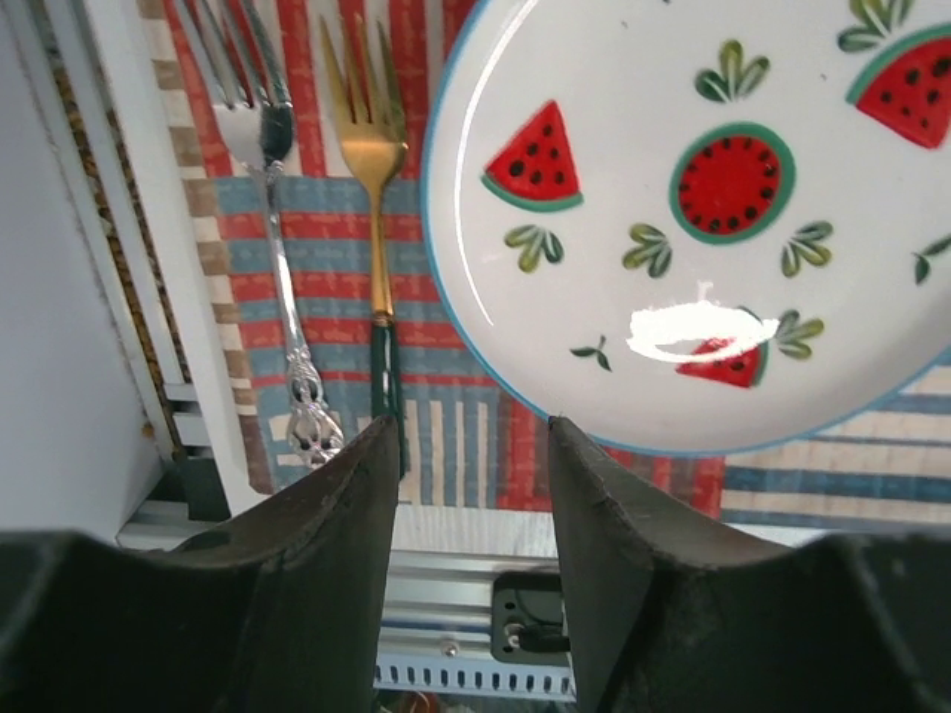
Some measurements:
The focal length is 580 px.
Ignoring the half of the frame that the part of the round glossy plate at x=688, y=201 is in, which half remains to look at, right or left?
left
Would the round glossy plate at x=688, y=201 have to move rightward in the picture to reach its centre?
no
If the robot's rightward approach in the camera view was meant to end in line with the silver fork at x=256, y=122, which error did it make, stopped short or overshot?
overshot
